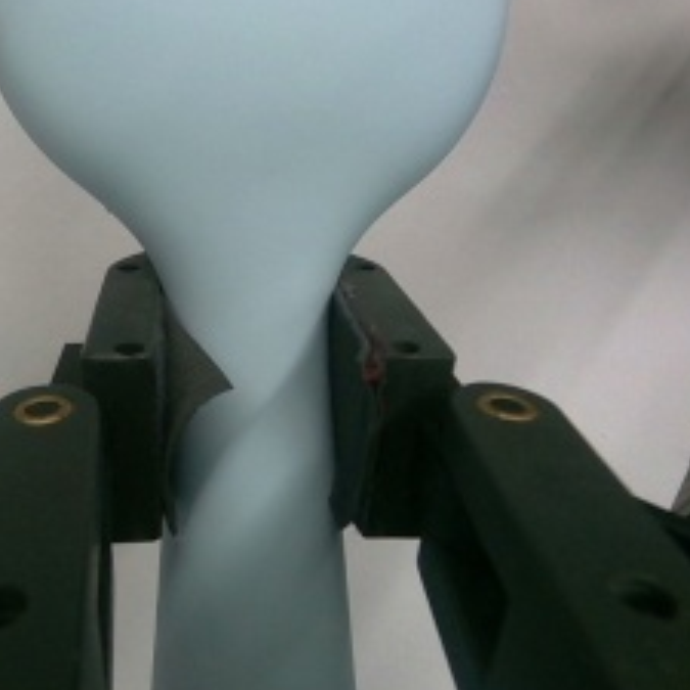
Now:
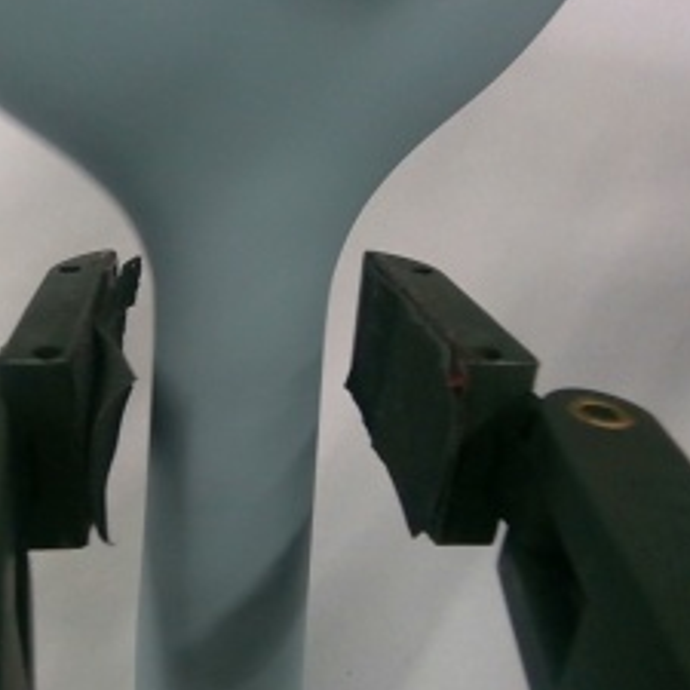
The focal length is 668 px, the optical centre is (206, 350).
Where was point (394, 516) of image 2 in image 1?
hidden
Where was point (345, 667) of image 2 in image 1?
hidden
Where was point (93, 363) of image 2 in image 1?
on the gripper
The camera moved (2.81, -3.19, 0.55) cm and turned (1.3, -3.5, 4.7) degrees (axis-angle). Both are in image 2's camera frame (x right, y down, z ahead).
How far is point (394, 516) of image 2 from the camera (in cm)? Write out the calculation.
In image 1: hidden, so can't triangulate
Depth by eye: about 17.1 cm
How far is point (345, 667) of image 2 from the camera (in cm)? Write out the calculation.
In image 1: hidden, so can't triangulate
Depth by eye: about 15.6 cm
